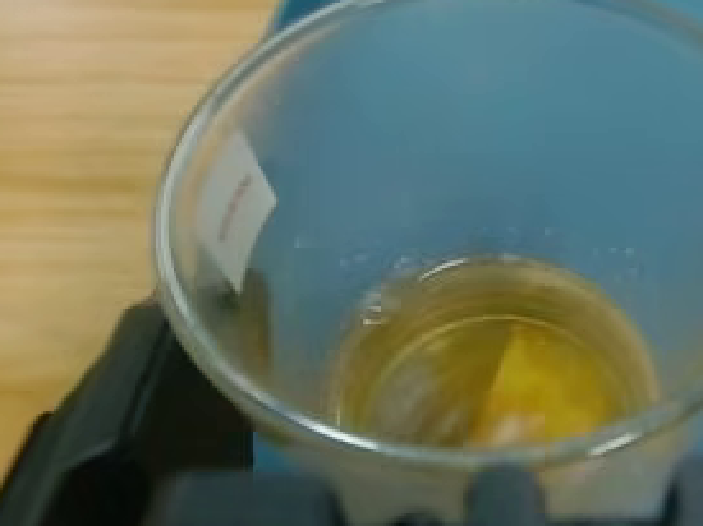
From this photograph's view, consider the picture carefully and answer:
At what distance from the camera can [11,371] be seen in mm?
193

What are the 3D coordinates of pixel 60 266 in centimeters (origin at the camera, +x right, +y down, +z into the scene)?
(-7.0, 0.1, 20.1)

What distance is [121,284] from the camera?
196mm

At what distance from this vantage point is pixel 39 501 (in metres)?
0.08

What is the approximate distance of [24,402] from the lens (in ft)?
0.62

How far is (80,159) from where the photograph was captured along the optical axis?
212mm

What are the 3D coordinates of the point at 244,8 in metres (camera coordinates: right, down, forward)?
(-0.028, -0.069, 0.220)

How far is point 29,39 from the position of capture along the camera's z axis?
23.1 cm

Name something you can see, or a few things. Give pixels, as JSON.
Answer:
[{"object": "coffee", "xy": [489, 374]}, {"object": "glass tumbler", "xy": [484, 231]}]

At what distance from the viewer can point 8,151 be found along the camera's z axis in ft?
0.71

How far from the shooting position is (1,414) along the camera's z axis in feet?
0.62
